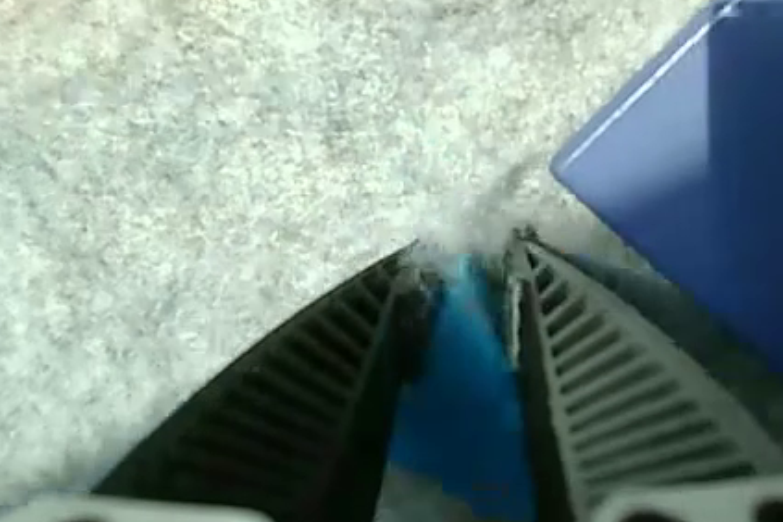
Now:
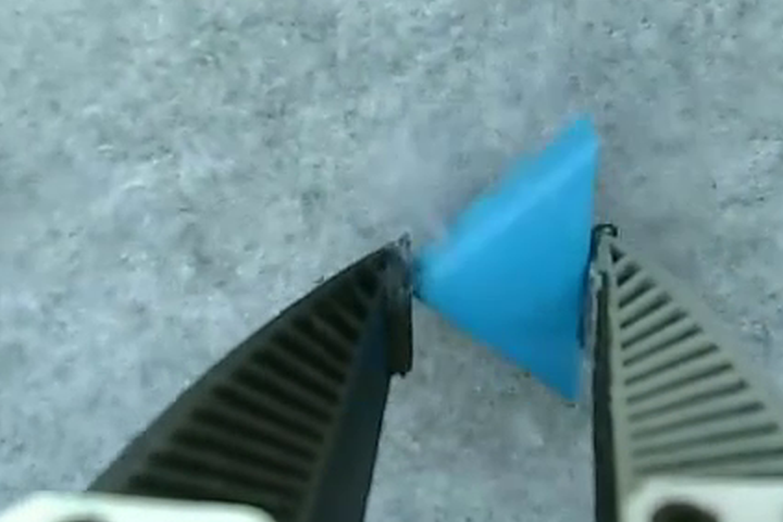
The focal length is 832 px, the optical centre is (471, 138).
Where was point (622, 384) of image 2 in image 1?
on the gripper
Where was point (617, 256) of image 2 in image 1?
on the gripper
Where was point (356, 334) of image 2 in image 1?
on the gripper
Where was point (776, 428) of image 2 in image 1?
on the gripper
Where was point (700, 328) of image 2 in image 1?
on the gripper
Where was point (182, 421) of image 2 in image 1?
on the gripper
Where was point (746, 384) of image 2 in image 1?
on the gripper
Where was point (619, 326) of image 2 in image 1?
on the gripper
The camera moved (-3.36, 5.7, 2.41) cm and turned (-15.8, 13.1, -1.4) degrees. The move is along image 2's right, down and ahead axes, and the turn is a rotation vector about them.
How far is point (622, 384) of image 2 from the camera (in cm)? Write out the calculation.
In image 1: it moves with the camera, so can't triangulate
Depth ≈ 9.5 cm
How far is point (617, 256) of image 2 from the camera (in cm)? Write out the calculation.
In image 1: it moves with the camera, so can't triangulate
Depth ≈ 12.3 cm
